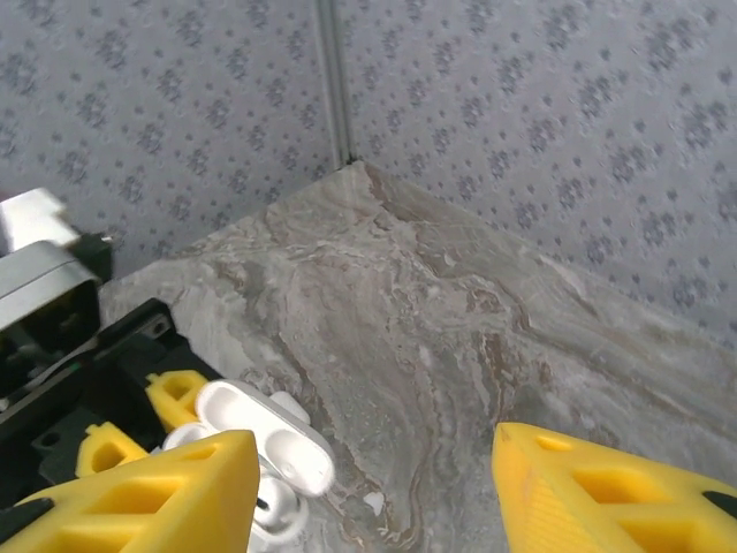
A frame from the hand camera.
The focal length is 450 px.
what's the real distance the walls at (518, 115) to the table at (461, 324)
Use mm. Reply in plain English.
Straight-line distance, the walls at (518, 115) to the table at (461, 324): 293 mm.

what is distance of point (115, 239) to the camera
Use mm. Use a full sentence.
The estimated depth of point (115, 239) from the camera is 738 mm.

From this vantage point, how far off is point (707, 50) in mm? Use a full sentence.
Relative to the camera, point (707, 50) sits at a depth of 419 mm.

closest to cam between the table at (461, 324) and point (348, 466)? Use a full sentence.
Between the table at (461, 324) and point (348, 466), the one that comes first in depth is point (348, 466).

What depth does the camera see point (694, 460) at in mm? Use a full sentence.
The estimated depth of point (694, 460) from the camera is 430 mm.

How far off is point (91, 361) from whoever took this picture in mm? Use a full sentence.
Point (91, 361) appears at a camera distance of 194 mm.

